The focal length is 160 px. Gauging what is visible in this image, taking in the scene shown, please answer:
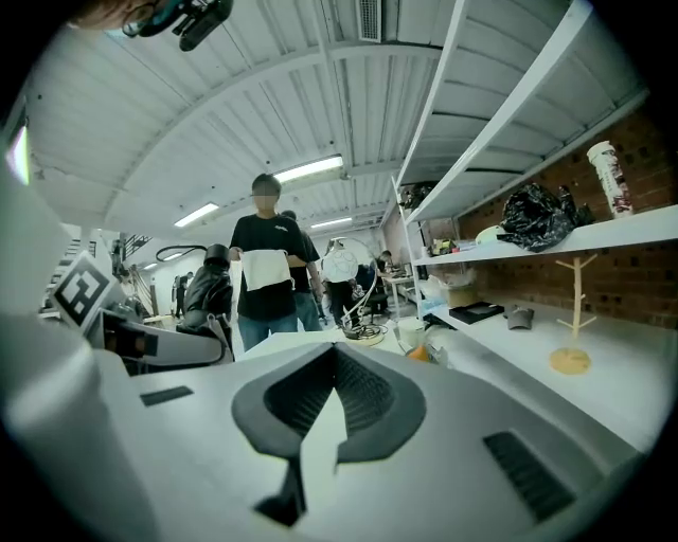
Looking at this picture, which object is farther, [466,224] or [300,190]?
[300,190]

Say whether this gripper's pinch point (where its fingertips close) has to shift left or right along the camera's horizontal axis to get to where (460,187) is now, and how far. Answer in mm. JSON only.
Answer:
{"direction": "right", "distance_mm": 756}

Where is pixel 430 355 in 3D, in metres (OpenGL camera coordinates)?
(0.783, -0.743, -1.138)

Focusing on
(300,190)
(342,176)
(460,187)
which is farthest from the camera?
(300,190)

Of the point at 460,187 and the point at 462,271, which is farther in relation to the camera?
the point at 462,271

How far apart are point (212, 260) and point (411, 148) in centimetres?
137.9

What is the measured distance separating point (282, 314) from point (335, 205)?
3.795 meters

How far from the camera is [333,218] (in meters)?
4.527

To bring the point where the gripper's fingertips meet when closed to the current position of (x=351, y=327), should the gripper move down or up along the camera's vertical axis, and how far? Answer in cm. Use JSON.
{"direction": "down", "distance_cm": 17.8}

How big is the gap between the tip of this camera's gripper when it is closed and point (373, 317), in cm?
314.4

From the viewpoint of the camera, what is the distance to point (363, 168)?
8.462ft

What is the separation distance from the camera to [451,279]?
3.608 ft

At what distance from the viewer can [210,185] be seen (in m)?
2.195

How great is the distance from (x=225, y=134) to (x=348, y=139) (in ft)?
5.350

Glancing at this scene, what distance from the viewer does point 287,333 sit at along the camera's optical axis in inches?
30.05

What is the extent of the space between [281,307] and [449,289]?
1204 mm

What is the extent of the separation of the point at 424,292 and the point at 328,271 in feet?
4.026

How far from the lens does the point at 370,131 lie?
1.824 meters

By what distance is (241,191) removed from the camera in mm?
2639

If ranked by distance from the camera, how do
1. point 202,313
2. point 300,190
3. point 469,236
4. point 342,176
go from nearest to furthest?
1. point 202,313
2. point 469,236
3. point 342,176
4. point 300,190

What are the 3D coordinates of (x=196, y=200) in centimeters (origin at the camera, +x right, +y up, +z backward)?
(-279.0, 131.7, -242.7)

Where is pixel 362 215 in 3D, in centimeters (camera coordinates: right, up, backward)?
(78.0, 159.7, -478.3)

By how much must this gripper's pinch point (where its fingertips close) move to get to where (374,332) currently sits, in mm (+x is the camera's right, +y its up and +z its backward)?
(143, -190, -450)

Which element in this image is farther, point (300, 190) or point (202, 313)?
point (300, 190)

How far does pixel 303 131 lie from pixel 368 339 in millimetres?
2371

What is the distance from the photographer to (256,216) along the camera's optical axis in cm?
101.7

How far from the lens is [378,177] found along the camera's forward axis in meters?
3.065
